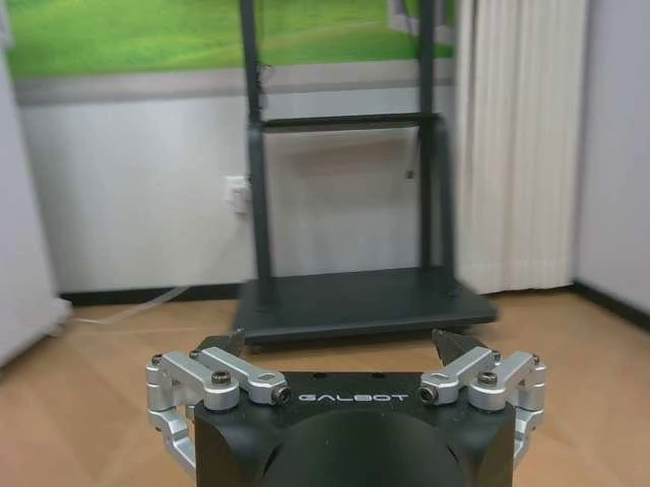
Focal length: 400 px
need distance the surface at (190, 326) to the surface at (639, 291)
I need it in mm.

That's roughly 1274 millimetres.

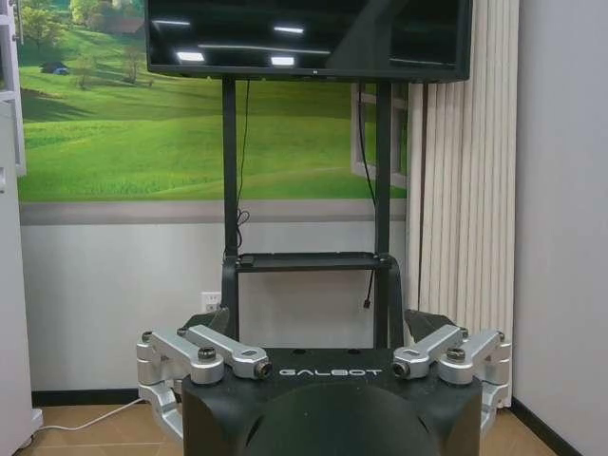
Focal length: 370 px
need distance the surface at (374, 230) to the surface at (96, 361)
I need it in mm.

That's roughly 1157 millimetres.

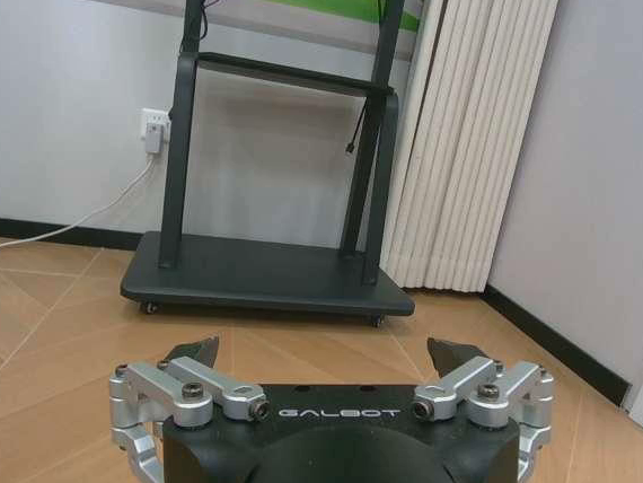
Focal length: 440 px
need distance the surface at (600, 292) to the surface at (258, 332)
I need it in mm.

That's roughly 815 millimetres.

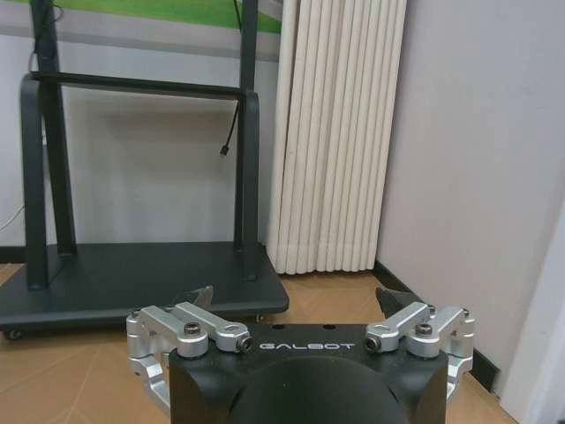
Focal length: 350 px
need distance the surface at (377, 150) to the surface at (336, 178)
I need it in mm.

That's roughly 157 millimetres.

